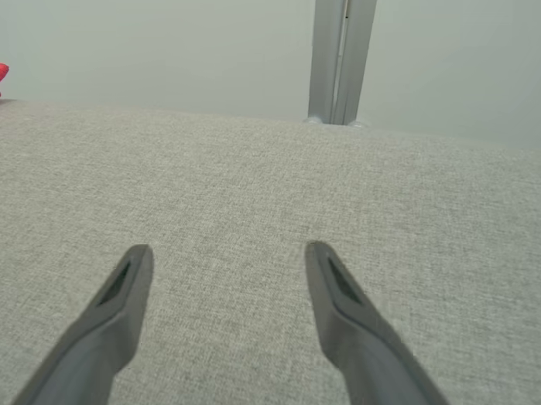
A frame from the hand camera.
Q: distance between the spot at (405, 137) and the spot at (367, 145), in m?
0.036 m
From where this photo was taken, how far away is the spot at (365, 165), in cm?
25.7 cm
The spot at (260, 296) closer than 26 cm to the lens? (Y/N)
Y
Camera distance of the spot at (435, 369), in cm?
13.9 cm
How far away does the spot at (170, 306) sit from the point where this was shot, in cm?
15.5 cm
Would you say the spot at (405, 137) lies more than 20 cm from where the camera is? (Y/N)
Y
